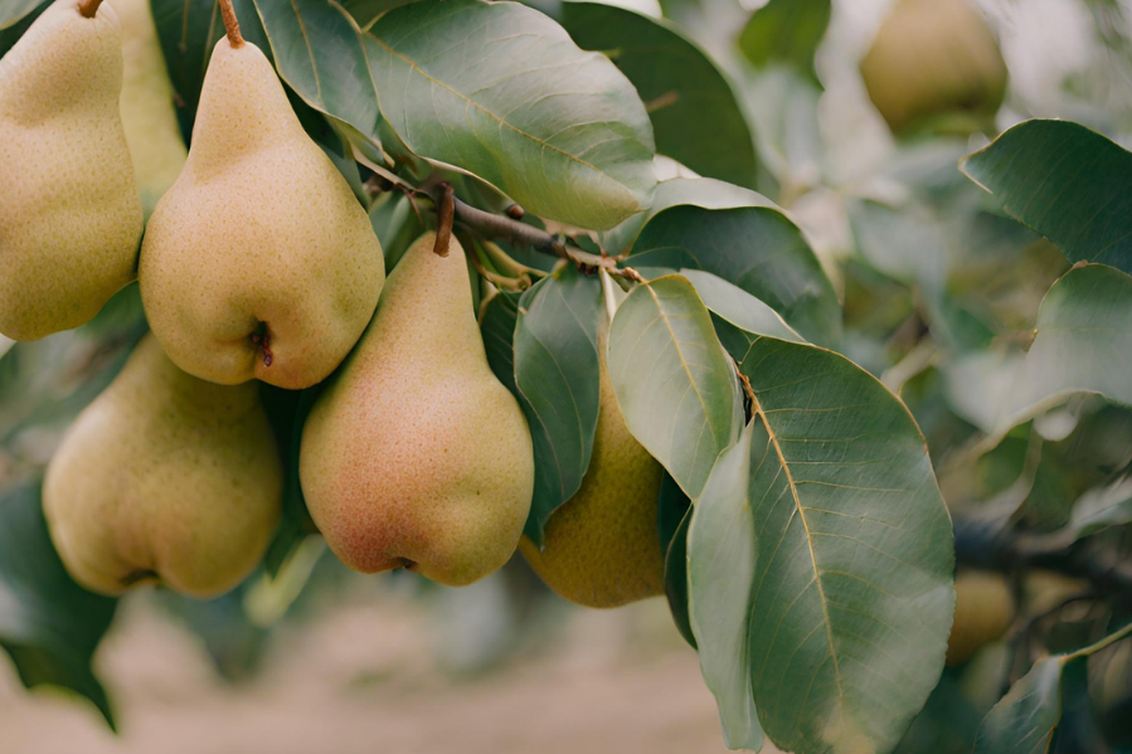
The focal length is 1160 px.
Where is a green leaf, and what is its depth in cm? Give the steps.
Pixel: (727, 593)
Endpoints: (720, 453), (729, 747)
Span in pixels = √((729 - 720)² + (747 - 453)²) = 294 px
Actual span ≈ 7.0 cm
Depth = focal length × actual span / span in pixels = 1160 × 7.0 / 294 = 27.6 cm
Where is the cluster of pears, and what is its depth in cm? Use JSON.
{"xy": [239, 324], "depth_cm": 30.1}
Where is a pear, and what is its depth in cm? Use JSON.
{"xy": [258, 237], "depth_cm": 29.6}
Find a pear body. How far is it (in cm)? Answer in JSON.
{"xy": [28, 184], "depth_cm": 29.9}
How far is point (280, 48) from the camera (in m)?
0.323
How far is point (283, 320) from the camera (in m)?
0.302
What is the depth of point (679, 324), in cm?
31.2
